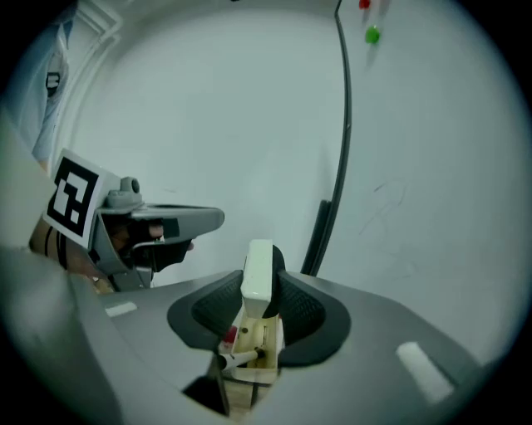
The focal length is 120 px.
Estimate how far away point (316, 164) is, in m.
0.541
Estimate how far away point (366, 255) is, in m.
0.093
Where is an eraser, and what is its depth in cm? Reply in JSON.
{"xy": [258, 264], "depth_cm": 10.7}
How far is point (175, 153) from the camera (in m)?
0.557
